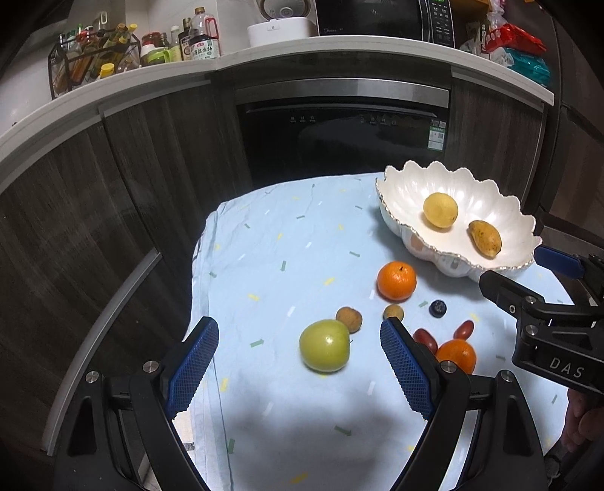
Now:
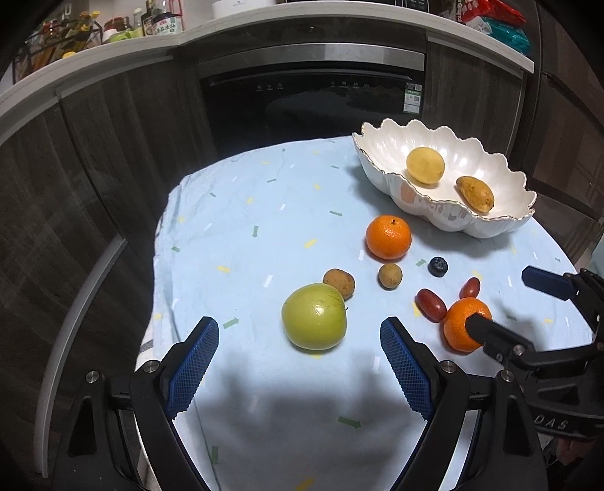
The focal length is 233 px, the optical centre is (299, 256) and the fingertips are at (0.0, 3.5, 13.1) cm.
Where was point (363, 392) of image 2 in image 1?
[358, 408]
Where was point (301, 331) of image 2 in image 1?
[313, 355]
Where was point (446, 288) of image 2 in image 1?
[442, 328]
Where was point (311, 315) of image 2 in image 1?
[322, 342]
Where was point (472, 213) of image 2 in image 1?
[472, 263]
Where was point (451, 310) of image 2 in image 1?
[440, 348]
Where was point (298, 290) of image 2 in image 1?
[313, 323]
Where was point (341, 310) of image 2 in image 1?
[346, 340]
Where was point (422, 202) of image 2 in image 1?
[429, 251]
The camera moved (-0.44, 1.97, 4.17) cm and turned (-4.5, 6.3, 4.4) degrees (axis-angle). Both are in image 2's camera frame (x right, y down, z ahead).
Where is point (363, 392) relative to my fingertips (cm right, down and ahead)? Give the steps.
In image 1: (358, 408)
Lens distortion: too large to triangulate
Depth ≈ 14.1 cm
Right of the camera ≈ 4.6 cm
Down from the camera ≈ 9.7 cm
From the fingertips = (right, down, depth) − fingertips = (4.6, 9.7, 14.1) − (0.0, 3.5, 13.1) = (4.6, 6.2, 1.0) cm
Between the fingers? no
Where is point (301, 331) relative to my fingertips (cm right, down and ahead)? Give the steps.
In image 1: (313, 355)
Lens distortion: small
Corrected for the turn = (313, 355) rotated by (4.5, -6.3, -4.4) degrees = (294, 334)
Parallax in x = 294 − 301 = -7 px, too small to triangulate
Depth ≈ 14.4 cm
Right of the camera ≈ 0.1 cm
Down from the camera ≈ 4.8 cm
From the fingertips = (right, down, depth) − fingertips = (0.1, 4.8, 14.4) − (0.0, 3.5, 13.1) = (0.1, 1.3, 1.3) cm
Between the fingers? maybe
